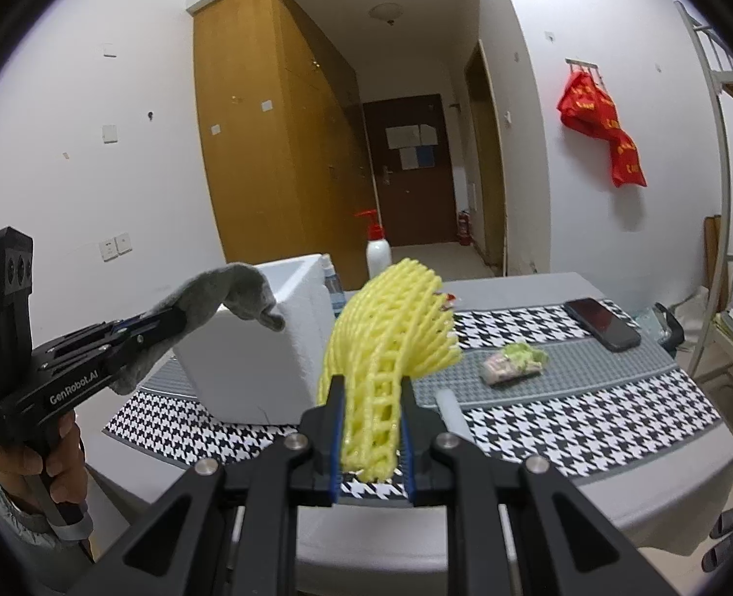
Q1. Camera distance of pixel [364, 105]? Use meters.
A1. 3.39

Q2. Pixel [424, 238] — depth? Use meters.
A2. 4.00

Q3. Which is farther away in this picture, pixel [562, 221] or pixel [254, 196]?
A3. pixel [254, 196]

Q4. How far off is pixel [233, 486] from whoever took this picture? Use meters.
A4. 0.06

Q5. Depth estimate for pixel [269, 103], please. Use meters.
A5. 1.30

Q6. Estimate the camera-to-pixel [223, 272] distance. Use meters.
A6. 0.18

